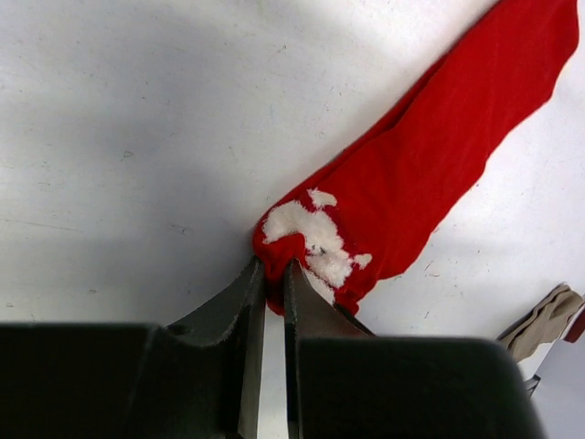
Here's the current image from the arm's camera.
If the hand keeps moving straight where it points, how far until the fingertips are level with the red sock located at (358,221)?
Something like 25 mm.
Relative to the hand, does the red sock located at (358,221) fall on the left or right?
Right!
